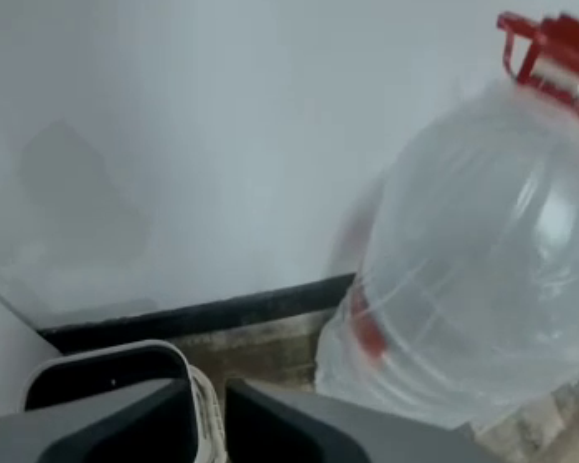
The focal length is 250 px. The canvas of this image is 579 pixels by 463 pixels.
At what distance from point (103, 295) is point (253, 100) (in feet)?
1.23

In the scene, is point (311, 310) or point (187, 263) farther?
point (311, 310)

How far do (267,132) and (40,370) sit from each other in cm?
44.1

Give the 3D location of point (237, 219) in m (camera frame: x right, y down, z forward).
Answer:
(-0.068, -0.017, 0.331)

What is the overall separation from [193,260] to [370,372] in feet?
0.91

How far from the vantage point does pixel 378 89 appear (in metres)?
0.28

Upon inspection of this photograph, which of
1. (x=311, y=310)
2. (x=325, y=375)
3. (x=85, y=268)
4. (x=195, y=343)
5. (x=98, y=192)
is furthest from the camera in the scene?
(x=311, y=310)

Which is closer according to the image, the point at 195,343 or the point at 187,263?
the point at 187,263

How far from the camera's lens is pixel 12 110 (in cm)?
13.9

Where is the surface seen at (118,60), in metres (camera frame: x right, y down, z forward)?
(-0.138, -0.161, 0.169)

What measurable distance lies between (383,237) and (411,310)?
0.240ft

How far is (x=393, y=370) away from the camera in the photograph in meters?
0.24

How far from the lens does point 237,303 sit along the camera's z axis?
0.44 metres

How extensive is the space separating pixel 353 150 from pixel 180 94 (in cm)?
21.3

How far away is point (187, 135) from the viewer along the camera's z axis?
240 mm

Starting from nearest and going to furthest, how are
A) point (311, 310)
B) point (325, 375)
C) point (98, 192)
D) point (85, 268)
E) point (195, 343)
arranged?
1. point (98, 192)
2. point (85, 268)
3. point (325, 375)
4. point (195, 343)
5. point (311, 310)

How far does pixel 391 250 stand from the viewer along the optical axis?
23.5cm

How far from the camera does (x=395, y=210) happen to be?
240mm

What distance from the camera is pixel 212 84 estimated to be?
8.61 inches

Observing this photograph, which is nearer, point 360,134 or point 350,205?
point 360,134

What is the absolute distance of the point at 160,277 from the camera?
0.35 m

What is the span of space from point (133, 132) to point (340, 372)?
1.312 feet

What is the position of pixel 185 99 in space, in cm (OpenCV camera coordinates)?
(-9.3, -13.2, 21.7)
